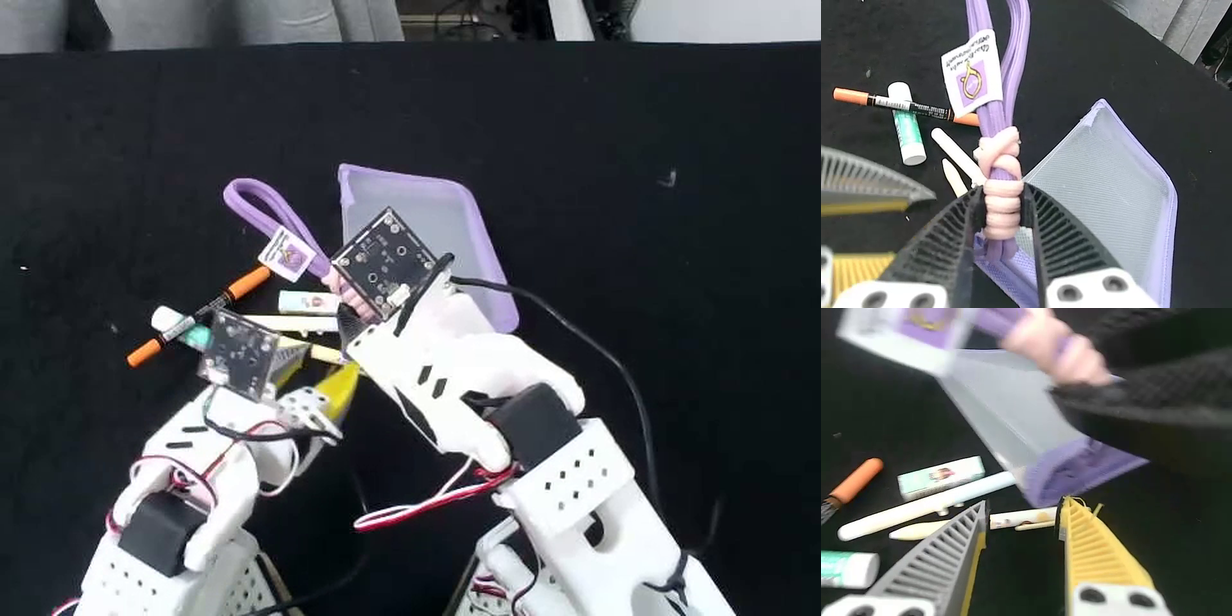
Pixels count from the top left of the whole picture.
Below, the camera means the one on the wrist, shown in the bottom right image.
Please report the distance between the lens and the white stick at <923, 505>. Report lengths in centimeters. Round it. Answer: 21 cm
